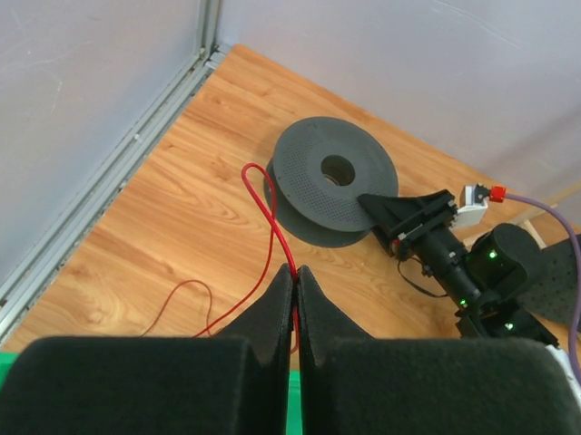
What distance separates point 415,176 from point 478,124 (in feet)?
0.46

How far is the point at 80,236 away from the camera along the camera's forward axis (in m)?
0.52

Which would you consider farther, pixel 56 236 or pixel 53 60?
pixel 56 236

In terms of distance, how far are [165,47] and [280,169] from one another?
0.28m

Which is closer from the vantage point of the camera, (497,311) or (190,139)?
(497,311)

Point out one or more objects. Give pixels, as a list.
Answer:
- red cable (269, 213)

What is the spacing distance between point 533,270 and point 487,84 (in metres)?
0.35

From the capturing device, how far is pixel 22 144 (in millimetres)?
410

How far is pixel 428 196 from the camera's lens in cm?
52.8

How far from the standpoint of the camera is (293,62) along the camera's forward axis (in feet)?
2.40

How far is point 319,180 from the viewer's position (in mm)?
568

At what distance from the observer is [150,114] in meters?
0.63

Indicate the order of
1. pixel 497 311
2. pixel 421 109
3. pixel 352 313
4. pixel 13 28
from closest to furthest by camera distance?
1. pixel 13 28
2. pixel 497 311
3. pixel 352 313
4. pixel 421 109

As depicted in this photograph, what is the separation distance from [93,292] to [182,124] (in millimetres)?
287

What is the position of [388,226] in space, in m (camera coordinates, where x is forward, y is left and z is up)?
(0.528, -0.132, -0.012)

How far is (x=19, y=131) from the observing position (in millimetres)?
397

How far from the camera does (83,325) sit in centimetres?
46.1

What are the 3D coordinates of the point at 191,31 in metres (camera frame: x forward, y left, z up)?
(0.680, 0.172, 0.323)
